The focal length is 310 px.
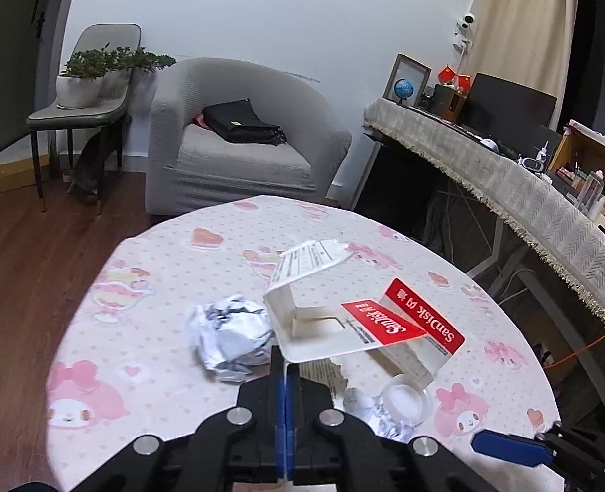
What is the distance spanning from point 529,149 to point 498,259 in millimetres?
545

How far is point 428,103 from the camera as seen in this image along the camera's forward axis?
5.073ft

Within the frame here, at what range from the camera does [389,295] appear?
0.770ft

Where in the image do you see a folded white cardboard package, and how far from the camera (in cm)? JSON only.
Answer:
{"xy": [312, 312], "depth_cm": 13.4}

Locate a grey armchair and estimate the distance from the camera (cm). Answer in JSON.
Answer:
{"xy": [236, 148], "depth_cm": 104.3}

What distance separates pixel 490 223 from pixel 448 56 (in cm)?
106.7

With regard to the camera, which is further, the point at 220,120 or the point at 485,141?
the point at 220,120

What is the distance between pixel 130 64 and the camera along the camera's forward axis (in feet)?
3.23

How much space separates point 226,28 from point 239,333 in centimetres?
154.6

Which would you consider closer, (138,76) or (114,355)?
(114,355)

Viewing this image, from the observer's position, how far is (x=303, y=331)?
115mm

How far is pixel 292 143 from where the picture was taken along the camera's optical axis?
123.0 centimetres

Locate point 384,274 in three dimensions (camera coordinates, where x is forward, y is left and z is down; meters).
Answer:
(0.329, -0.091, 0.031)

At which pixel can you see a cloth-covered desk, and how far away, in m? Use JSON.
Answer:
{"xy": [533, 208], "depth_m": 0.715}

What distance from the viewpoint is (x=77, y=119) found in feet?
2.76

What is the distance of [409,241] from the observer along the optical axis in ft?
1.42

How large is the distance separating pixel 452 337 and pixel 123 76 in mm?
1512

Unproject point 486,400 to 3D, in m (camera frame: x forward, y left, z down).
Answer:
(0.215, -0.172, 0.134)

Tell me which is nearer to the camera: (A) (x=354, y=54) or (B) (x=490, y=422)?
(B) (x=490, y=422)

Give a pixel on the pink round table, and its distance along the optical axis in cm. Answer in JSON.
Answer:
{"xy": [168, 307], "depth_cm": 20.0}

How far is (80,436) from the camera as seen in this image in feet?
0.34
